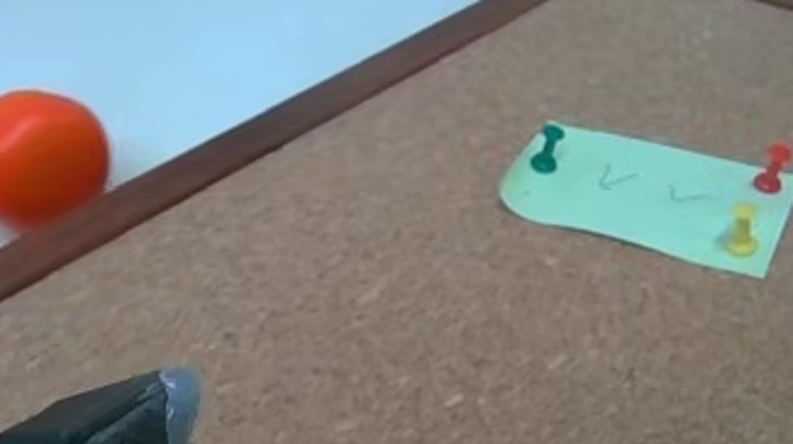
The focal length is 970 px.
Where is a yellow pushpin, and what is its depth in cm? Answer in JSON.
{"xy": [740, 242], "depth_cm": 24.3}
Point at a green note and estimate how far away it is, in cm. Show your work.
Location: (660, 196)
Edge pixels: (517, 161), (784, 228)
Span in the image = sqrt((784 - 517)^2 + (228 - 161)^2) = 275 px
True span: about 7.6 cm
Distance from the camera = focal length * true span / span in the image = 970 * 7.6 / 275 = 26.8 cm
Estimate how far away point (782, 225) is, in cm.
25.1
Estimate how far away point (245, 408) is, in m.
0.207
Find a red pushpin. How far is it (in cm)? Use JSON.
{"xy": [767, 181], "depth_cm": 26.1}
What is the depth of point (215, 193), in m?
0.270
